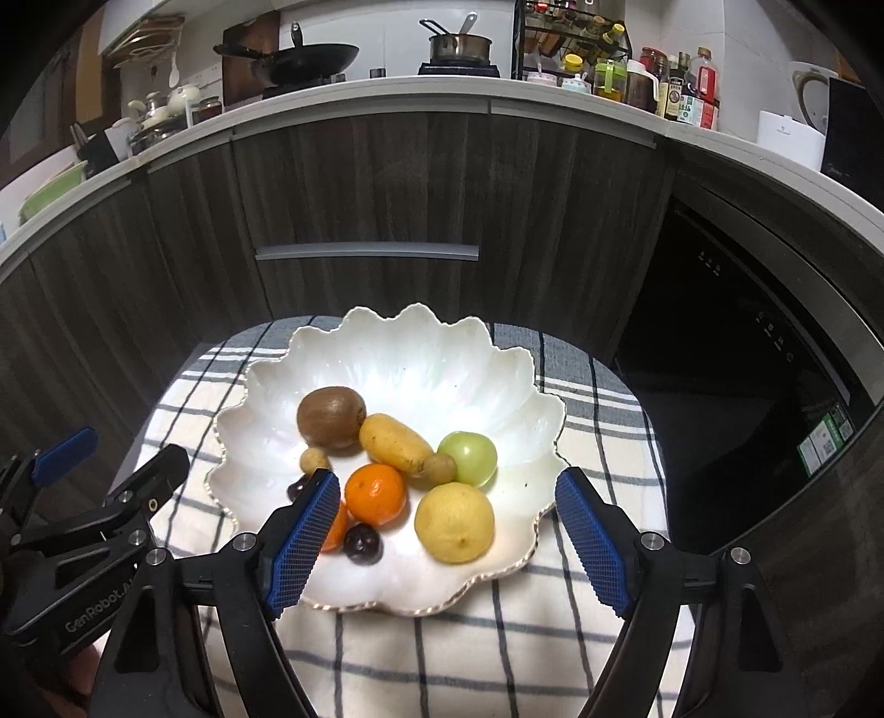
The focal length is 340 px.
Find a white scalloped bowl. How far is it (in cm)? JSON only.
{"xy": [440, 377], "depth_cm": 33.9}
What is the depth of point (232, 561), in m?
0.063
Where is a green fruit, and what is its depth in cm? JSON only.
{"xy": [474, 452], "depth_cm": 24.4}
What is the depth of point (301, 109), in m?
0.492
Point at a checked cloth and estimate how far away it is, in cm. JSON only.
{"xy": [526, 644], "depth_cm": 18.6}
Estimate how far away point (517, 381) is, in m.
0.296
